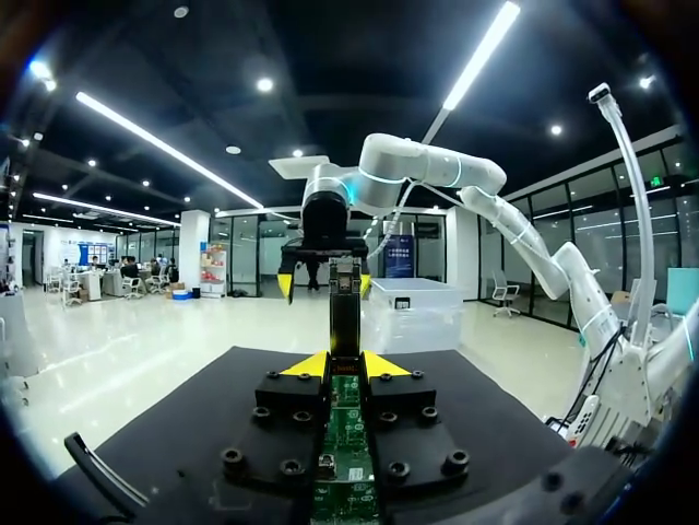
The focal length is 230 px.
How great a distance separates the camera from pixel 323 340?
2.782m

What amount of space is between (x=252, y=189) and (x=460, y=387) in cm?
525.9

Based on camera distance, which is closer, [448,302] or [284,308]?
[448,302]

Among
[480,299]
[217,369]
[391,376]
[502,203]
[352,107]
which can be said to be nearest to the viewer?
[391,376]

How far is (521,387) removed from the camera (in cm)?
136.9

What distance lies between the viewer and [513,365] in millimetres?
1800

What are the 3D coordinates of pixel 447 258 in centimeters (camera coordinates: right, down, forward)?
(229.4, -18.2, 520.5)

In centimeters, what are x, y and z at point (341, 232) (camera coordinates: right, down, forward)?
(-1.6, -5.3, 35.8)

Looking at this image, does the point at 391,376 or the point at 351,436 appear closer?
the point at 391,376

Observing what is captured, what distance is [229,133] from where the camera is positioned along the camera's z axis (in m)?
2.468

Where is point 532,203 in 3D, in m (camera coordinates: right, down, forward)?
(3.623, -1.247, 3.438)

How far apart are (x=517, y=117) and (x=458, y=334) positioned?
8.896 feet

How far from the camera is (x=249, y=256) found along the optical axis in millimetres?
5342

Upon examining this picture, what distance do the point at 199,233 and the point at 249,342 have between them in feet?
14.038

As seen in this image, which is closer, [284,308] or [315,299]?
[284,308]

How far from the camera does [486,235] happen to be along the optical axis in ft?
16.279

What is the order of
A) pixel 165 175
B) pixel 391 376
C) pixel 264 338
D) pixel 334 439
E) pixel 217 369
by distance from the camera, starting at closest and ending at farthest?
pixel 391 376
pixel 334 439
pixel 217 369
pixel 264 338
pixel 165 175

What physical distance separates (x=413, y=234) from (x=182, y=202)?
5966 millimetres

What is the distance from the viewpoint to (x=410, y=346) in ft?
7.296

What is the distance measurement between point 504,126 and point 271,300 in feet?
18.365

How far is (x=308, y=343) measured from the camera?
8.706 feet

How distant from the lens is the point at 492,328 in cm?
314.9

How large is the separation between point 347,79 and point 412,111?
2.831 feet
